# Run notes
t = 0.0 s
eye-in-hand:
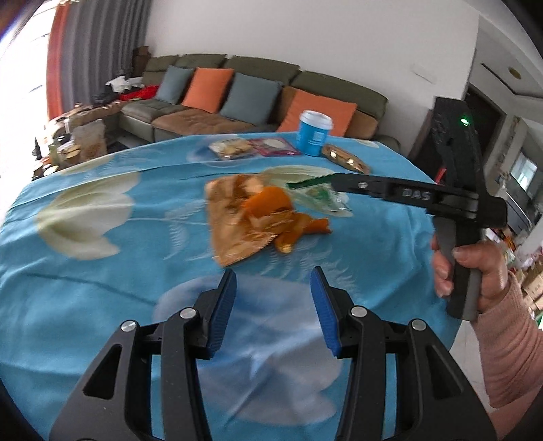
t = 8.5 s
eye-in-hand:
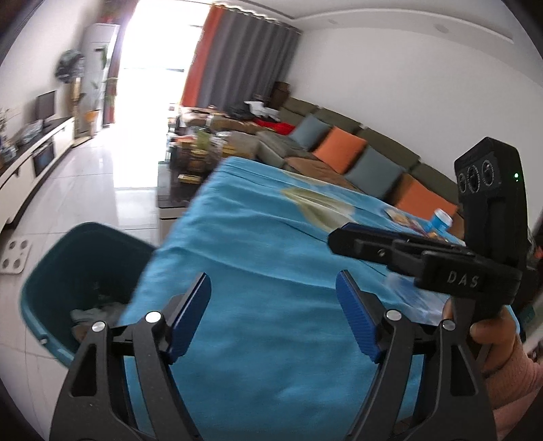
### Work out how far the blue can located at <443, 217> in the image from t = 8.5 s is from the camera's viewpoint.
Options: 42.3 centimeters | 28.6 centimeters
42.3 centimeters

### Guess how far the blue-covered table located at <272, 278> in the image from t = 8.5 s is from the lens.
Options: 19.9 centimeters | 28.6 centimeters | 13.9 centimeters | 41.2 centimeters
19.9 centimeters

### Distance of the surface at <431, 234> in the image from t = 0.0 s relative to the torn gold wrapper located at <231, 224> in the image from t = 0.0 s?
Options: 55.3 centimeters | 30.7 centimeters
30.7 centimeters

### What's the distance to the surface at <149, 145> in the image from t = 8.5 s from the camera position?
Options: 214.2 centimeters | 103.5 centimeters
214.2 centimeters

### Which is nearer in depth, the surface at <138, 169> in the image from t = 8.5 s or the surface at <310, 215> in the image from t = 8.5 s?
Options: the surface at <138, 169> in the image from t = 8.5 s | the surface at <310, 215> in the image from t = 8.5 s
the surface at <310, 215> in the image from t = 8.5 s

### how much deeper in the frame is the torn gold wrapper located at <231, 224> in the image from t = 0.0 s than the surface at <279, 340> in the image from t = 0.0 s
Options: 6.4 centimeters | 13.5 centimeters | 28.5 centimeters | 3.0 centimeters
6.4 centimeters

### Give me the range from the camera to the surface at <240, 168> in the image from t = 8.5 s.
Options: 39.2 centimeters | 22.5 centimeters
39.2 centimeters

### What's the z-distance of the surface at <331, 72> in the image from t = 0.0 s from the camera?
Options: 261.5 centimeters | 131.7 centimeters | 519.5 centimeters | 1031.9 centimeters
131.7 centimeters

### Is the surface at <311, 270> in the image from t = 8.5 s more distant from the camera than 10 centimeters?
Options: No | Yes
Yes

